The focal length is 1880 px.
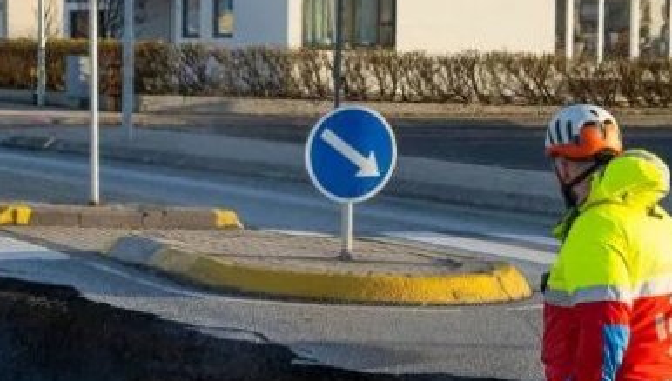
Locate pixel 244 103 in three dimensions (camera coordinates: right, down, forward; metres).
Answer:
(-1.99, -1.90, 41.01)

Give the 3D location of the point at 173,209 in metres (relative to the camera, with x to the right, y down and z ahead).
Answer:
(-1.36, 0.16, 15.73)

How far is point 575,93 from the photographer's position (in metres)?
43.9

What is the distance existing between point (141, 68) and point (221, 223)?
93.7 ft

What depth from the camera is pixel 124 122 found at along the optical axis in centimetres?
3058

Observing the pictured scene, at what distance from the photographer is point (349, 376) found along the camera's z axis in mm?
9323

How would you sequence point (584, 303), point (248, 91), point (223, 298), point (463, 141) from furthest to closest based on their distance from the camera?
point (248, 91), point (463, 141), point (223, 298), point (584, 303)

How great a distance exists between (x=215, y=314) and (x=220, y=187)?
11364 millimetres

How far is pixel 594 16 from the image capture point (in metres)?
53.1

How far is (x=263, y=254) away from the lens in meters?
12.9

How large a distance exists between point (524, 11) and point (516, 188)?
91.8ft

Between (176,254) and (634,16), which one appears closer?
(176,254)

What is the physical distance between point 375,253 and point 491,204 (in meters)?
7.28

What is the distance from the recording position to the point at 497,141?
31763 millimetres

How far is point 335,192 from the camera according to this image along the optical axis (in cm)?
1235

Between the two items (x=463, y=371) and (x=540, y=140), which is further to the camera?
(x=540, y=140)

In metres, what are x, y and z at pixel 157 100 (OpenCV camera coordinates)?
(-3.95, -2.01, 41.58)

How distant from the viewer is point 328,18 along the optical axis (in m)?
46.6

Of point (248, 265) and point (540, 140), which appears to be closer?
point (248, 265)

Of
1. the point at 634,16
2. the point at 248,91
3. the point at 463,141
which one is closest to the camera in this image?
the point at 463,141

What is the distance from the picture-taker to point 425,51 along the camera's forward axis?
4662 centimetres

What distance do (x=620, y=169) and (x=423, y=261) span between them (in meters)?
7.83

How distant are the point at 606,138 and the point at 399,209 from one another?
47.6 feet
